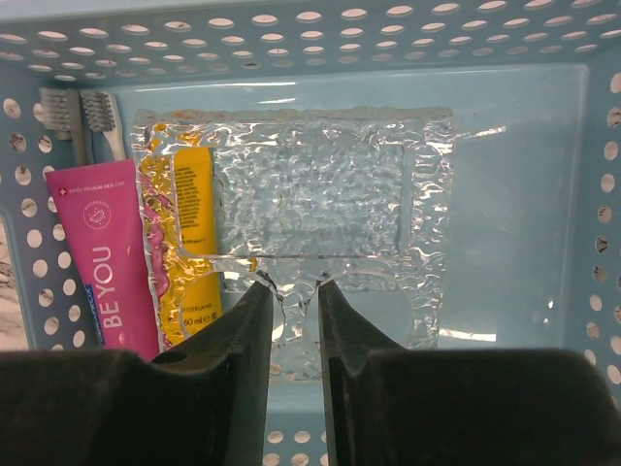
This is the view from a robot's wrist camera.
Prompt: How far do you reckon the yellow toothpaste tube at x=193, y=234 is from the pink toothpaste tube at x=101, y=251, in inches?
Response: It's about 1.7 in.

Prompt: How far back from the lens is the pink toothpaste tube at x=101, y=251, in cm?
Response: Approximately 18.4 cm.

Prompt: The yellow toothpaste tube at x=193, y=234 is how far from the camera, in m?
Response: Its depth is about 0.193 m.

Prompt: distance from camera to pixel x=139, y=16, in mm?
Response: Estimated at 119 mm.

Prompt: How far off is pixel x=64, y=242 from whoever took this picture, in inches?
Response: Roughly 7.6 in.

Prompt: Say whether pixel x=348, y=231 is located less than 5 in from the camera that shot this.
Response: no

